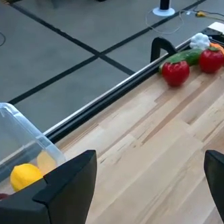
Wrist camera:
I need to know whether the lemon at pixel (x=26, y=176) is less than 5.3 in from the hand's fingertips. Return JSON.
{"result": false}
